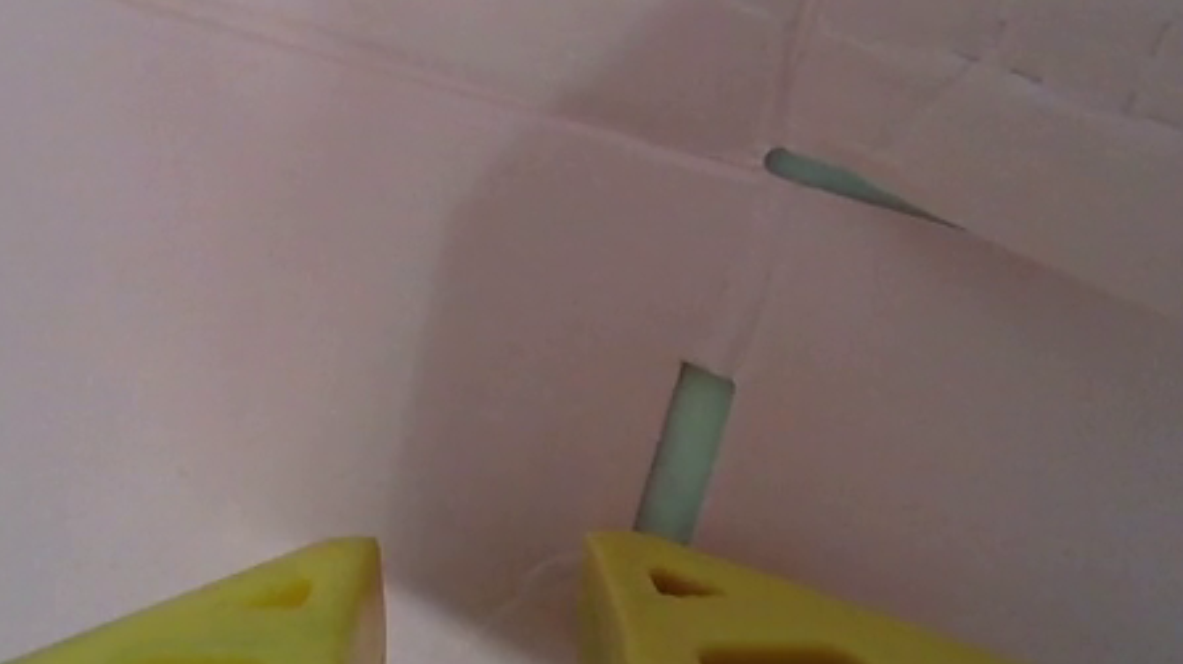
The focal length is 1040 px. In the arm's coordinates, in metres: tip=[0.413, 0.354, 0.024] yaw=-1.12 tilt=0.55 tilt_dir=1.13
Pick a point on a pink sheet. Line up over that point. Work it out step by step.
Pink sheet: at (160, 170)
Spot straight below the gripper: (507, 564)
Error right in the picture ≈ -0.038 m
Error up in the picture ≈ 0.038 m
Picture right, in the arm's axes = (cos(yaw), sin(yaw)) = (cos(-1.12), sin(-1.12)) = (0.436, -0.900)
Picture up, in the arm's axes = (-sin(yaw), cos(yaw)) = (0.900, 0.436)
Move = error right × picture right + error up × picture up = -0.038 × (0.436, -0.900) + 0.038 × (0.900, 0.436) = (0.018, 0.051) m
Target = tip + move = (0.413, 0.354) + (0.018, 0.051) = (0.431, 0.405) m
Distance to move = √(0.018² + 0.051²) = 0.054 m
Lined up before the move (within 0.02 m)? 0.054 ≥ 0.02, so no
